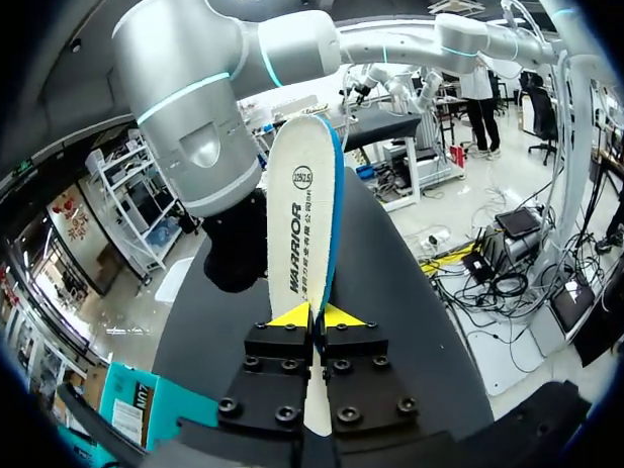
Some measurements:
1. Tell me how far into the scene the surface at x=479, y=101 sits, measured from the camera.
1335 millimeters
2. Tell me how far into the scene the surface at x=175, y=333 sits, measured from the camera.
463 millimeters
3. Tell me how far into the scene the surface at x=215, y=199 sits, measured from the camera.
178 millimeters
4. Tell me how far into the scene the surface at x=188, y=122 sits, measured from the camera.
131 millimeters
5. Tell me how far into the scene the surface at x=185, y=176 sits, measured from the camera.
158 millimeters
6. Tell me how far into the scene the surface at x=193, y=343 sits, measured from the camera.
417 millimeters
